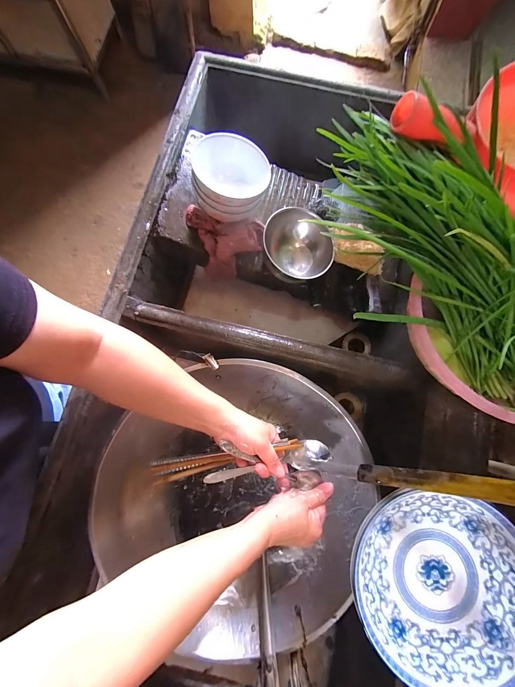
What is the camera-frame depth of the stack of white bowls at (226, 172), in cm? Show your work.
Edge pixels: (228, 132), (228, 223)
True size across the line of sight ≈ 13.5 cm
Apparent size = 223 - 132 = 91 px
Focal length ≈ 270 px
Distance from the camera = focal length · true size / apparent size = 270 · 13.5 / 91 = 40.1 cm
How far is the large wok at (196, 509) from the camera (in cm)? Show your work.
Edge pixels: (233, 358), (233, 664)
True size across the line of sight ≈ 47.9 cm
Apparent size = 664 - 358 = 306 px
Distance from the camera = focal length · true size / apparent size = 270 · 47.9 / 306 = 42.3 cm
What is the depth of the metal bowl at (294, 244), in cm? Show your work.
Edge pixels: (298, 207), (298, 281)
True size across the line of sight ≈ 12.0 cm
Apparent size = 281 - 207 = 74 px
Distance from the camera = focal length · true size / apparent size = 270 · 12.0 / 74 = 43.8 cm
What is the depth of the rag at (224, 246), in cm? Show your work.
Edge pixels: (187, 226), (263, 226)
True size across the line of sight ≈ 12.8 cm
Apparent size = 263 - 187 = 76 px
Distance from the camera = focal length · true size / apparent size = 270 · 12.8 / 76 = 45.5 cm
